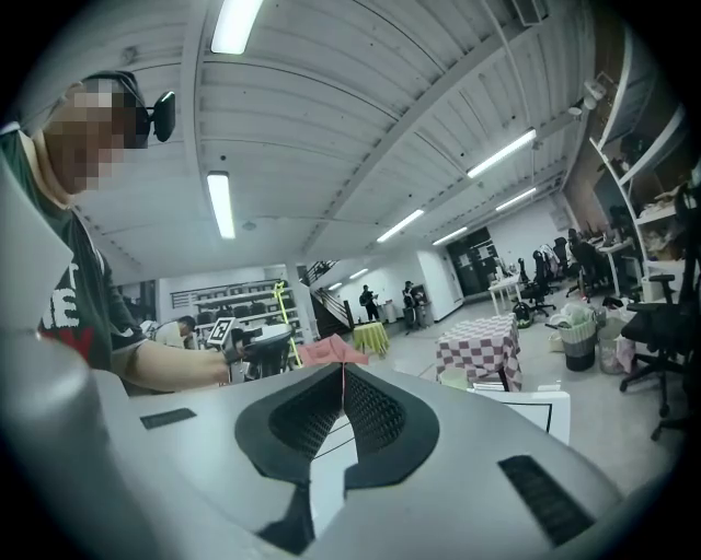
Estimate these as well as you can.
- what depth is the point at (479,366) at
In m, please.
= 1.00
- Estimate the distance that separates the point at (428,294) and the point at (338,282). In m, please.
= 2.91
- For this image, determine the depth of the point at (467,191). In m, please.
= 3.01
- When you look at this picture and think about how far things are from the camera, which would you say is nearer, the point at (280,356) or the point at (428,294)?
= point at (280,356)
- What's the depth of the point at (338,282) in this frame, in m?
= 5.58
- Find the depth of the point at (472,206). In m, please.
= 3.76
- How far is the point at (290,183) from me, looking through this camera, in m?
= 1.95
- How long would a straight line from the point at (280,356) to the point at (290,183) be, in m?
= 2.29
